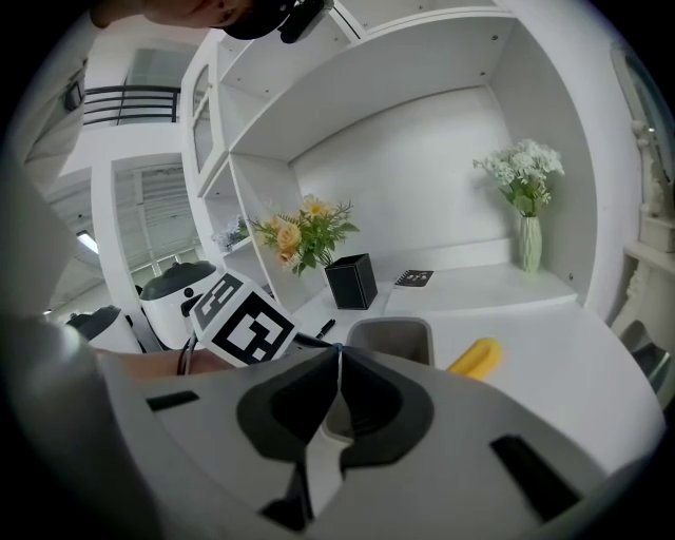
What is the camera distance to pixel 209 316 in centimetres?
10.3

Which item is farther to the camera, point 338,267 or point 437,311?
point 338,267

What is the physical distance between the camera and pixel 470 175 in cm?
30.8

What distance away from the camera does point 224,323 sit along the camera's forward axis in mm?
101

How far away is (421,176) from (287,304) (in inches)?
21.02

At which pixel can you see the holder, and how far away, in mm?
(390, 339), 173 mm

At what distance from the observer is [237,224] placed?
0.49m

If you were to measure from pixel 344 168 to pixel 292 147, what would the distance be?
18.7 centimetres

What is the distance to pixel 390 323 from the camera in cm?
16.8

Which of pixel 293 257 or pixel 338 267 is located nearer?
pixel 293 257

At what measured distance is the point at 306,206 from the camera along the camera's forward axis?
9.20 inches

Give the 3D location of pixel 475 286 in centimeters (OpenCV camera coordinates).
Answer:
(29.5, 3.6, 28.4)

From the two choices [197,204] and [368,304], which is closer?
[368,304]

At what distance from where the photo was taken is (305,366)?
0.250ft

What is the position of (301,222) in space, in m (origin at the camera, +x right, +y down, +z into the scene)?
(-0.066, -0.083, 0.264)

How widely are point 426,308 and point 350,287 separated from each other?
0.17 m

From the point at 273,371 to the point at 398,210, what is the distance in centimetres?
47.8

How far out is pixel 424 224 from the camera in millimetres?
414
